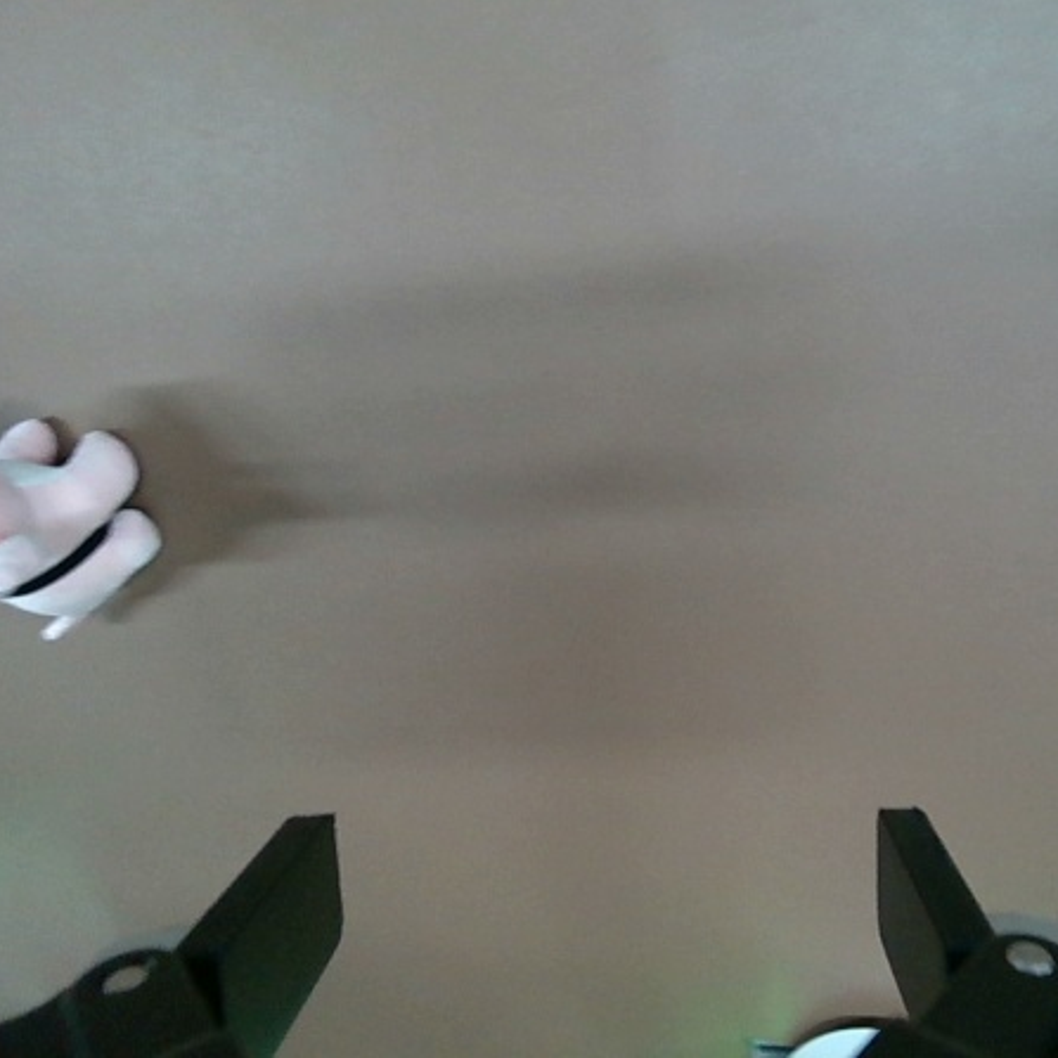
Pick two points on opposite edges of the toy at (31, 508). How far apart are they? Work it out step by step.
Real span: about 12.0 cm
Opposite edges: (26, 608), (36, 421)
Span in the image = sqrt((36 - 26)^2 + (608 - 421)^2) = 187 px
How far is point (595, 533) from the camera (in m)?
0.556
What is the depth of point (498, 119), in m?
0.484
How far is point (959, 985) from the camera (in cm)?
10.1
